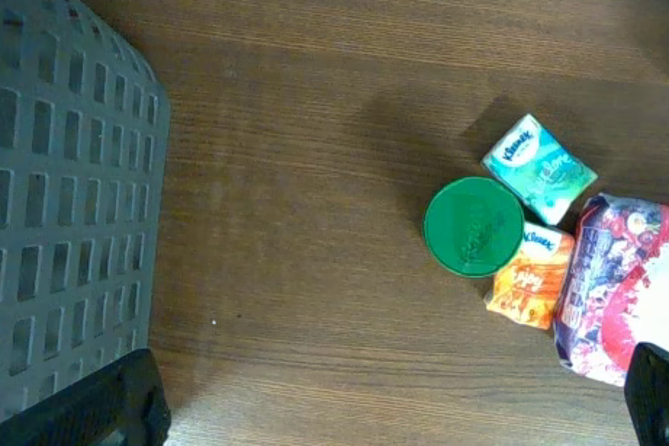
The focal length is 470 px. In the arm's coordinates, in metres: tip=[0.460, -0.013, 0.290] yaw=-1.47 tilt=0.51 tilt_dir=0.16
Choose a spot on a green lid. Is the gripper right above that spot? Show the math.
Green lid: pixel (475, 221)
Where the gripper would land: (407, 264)
Error right in the picture ≈ 0.045 m
Error up in the picture ≈ 0.035 m
Picture right, in the arm's axes = (cos(yaw), sin(yaw)) = (cos(-1.47), sin(-1.47)) = (0.101, -0.995)
Picture up, in the arm's axes = (-sin(yaw), cos(yaw)) = (0.995, 0.101)
Move = error right × picture right + error up × picture up = 0.045 × (0.101, -0.995) + 0.035 × (0.995, 0.101) = (0.039, -0.041) m
Goal = tip + move = (0.460, -0.013) + (0.039, -0.041) = (0.499, -0.054) m
Length of the move = √(0.039² + (-0.041)²) = 0.057 m
Lined up (within 0.02 m)? 0.057 ≥ 0.02, so no
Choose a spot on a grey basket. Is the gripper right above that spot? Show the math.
Grey basket: pixel (52, 108)
Where the gripper would land: (407, 264)
Error right in the picture ≈ -0.184 m
Error up in the picture ≈ 0.089 m
Picture right, in the arm's axes = (cos(yaw), sin(yaw)) = (cos(-1.47), sin(-1.47)) = (0.101, -0.995)
Picture up, in the arm's axes = (-sin(yaw), cos(yaw)) = (0.995, 0.101)
Move = error right × picture right + error up × picture up = -0.184 × (0.101, -0.995) + 0.089 × (0.995, 0.101) = (0.070, 0.192) m
Goal = tip + move = (0.460, -0.013) + (0.070, 0.192) = (0.530, 0.179) m
Length of the move = √(0.070² + 0.192²) = 0.204 m
Lined up (within 0.02 m)? 0.204 ≥ 0.02, so no
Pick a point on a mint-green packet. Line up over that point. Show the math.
Mint-green packet: pixel (530, 161)
Where the gripper would land: (407, 264)
Error right in the picture ≈ 0.094 m
Error up in the picture ≈ 0.082 m
Picture right, in the arm's axes = (cos(yaw), sin(yaw)) = (cos(-1.47), sin(-1.47)) = (0.101, -0.995)
Picture up, in the arm's axes = (-sin(yaw), cos(yaw)) = (0.995, 0.101)
Move = error right × picture right + error up × picture up = 0.094 × (0.101, -0.995) + 0.082 × (0.995, 0.101) = (0.091, -0.085) m
Goal = tip + move = (0.460, -0.013) + (0.091, -0.085) = (0.551, -0.098) m
Length of the move = √(0.091² + (-0.085)²) = 0.125 m
Lined up already (within 0.02 m)? 0.125 ≥ 0.02, so no
